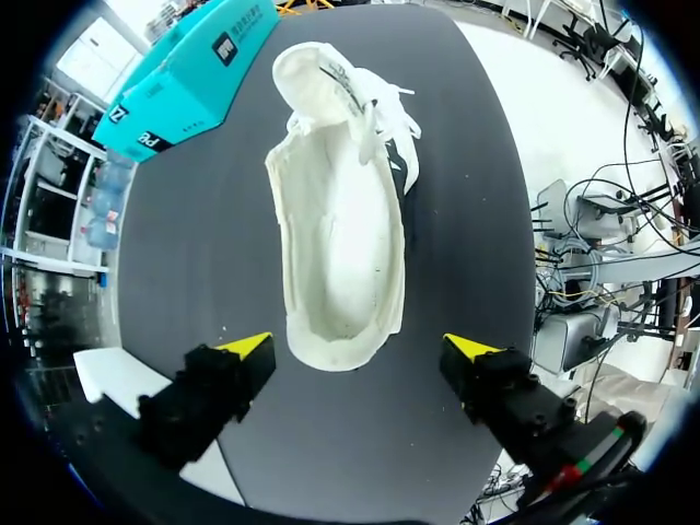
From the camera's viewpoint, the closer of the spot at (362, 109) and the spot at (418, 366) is the spot at (362, 109).
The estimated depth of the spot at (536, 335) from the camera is 28 inches.
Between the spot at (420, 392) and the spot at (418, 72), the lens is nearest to the spot at (420, 392).
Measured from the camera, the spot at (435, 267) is 8 inches away.
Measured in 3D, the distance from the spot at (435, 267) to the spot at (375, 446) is 8 inches.
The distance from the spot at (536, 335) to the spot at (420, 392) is 35 inches.
